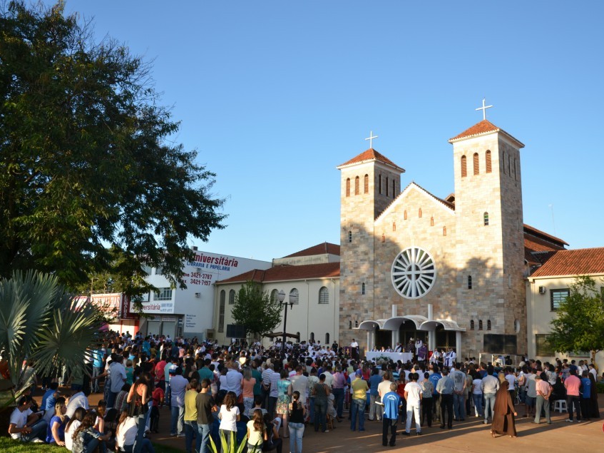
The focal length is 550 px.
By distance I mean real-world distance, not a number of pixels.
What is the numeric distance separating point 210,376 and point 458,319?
24871 millimetres

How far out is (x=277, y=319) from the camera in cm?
4232

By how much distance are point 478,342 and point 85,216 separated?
1020 inches

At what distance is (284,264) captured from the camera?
62.3 m

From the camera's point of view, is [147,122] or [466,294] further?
[466,294]

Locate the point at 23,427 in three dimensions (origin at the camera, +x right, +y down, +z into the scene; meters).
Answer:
(-5.64, 4.08, 11.22)

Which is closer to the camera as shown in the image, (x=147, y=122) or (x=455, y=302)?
(x=147, y=122)

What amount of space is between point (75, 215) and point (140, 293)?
321 inches

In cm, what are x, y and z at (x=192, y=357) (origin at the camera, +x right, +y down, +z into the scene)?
(-362, 432, 1821)

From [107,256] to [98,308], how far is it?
6689mm

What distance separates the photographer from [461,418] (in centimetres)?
1663

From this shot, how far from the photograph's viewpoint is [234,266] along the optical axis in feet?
187

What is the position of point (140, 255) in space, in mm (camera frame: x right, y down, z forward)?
(-6626, 1174, 22732)

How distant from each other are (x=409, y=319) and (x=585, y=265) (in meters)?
11.3

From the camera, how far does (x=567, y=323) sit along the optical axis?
26505 mm

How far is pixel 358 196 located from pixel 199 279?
19432 mm

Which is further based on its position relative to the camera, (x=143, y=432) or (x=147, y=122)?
(x=147, y=122)

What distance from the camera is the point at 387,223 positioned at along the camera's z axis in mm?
40456

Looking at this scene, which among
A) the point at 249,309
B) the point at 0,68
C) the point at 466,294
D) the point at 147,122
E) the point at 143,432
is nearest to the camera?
the point at 143,432

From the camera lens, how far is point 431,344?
35920 millimetres

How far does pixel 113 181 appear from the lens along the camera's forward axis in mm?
17027

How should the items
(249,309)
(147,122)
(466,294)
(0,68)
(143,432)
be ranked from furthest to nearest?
1. (249,309)
2. (466,294)
3. (147,122)
4. (0,68)
5. (143,432)

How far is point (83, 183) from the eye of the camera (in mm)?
16748
